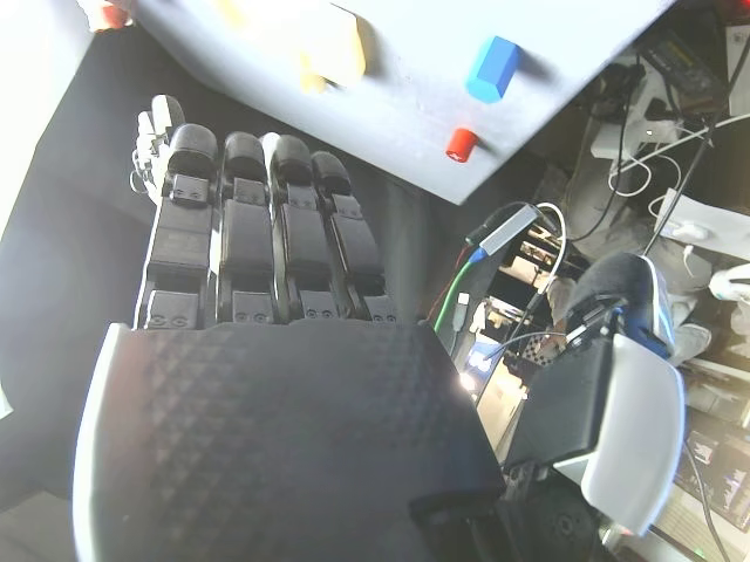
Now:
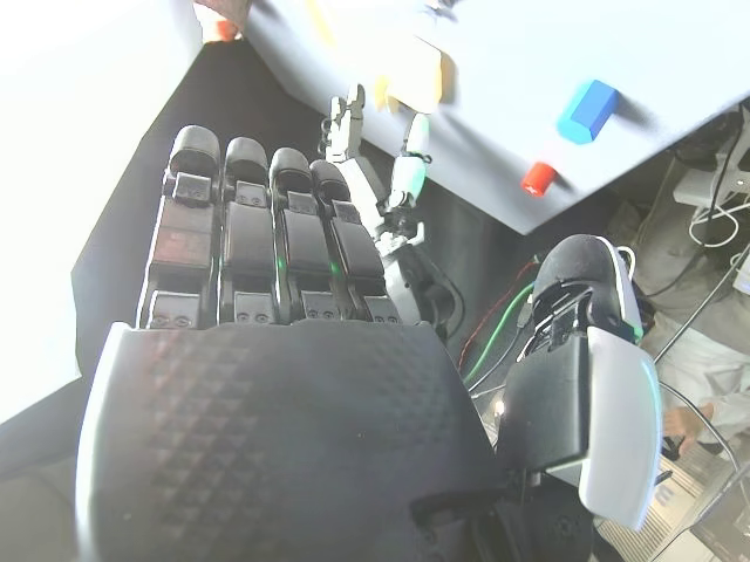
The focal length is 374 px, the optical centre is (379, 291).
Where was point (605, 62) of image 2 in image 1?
[501, 17]
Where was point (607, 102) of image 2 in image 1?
[510, 58]
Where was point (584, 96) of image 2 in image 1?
[487, 53]
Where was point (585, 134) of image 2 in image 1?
[493, 92]
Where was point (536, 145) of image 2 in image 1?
[453, 110]
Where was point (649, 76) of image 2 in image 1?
[544, 28]
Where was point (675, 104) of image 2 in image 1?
[572, 54]
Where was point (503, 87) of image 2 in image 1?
[411, 53]
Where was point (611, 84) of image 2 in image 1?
[511, 40]
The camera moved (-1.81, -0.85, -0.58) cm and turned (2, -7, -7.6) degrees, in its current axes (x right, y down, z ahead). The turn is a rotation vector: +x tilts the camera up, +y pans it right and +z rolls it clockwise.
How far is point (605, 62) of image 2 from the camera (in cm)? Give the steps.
Match in image 1: (501, 17)
Lens distortion: too large to triangulate
Depth by eye ≈ 26.1 cm
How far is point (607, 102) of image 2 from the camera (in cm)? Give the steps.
Match in image 1: (510, 58)
Lens distortion: too large to triangulate
Depth by eye ≈ 27.6 cm
